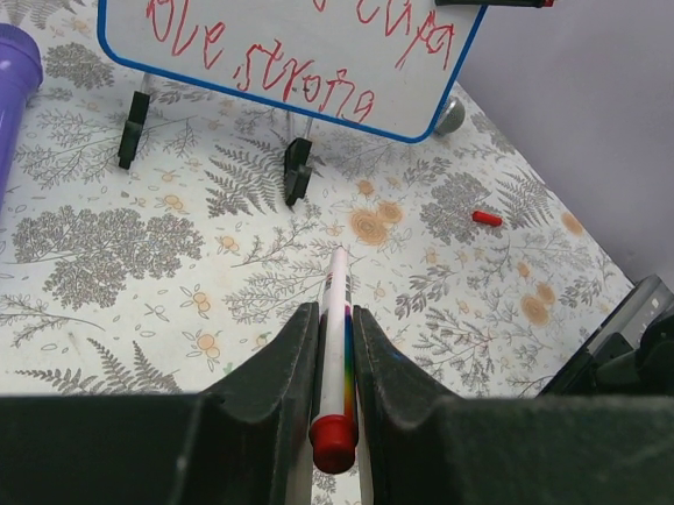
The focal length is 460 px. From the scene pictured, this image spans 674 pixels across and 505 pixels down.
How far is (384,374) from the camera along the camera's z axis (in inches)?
3.47

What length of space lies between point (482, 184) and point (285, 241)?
32.4cm

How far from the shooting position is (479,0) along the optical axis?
372 millimetres

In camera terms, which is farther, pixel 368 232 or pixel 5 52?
pixel 368 232

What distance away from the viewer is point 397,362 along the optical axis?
0.095 m

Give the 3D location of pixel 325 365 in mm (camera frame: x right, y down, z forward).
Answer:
(-3, 28, 112)

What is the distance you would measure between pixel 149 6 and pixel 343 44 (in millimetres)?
154

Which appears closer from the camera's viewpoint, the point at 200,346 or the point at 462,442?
the point at 462,442

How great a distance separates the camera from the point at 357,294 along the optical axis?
0.422 m

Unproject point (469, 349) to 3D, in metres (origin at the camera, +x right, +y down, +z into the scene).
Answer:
(0.130, 0.095, 0.445)

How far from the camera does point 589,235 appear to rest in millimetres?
673

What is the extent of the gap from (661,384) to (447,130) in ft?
1.279

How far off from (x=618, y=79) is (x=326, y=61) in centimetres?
47.8

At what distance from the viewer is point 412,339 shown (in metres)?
0.421

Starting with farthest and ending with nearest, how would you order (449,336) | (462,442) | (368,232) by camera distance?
1. (368,232)
2. (449,336)
3. (462,442)

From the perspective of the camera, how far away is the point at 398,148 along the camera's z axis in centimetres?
57.8

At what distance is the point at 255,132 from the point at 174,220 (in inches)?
5.90

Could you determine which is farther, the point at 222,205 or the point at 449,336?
the point at 449,336

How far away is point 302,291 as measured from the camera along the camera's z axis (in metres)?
0.398

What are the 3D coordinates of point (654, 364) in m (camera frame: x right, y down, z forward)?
(0.292, 0.103, 0.410)

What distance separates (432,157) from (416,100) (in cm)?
18.3

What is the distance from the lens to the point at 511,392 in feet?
1.438

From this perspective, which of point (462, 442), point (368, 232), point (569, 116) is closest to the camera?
point (462, 442)
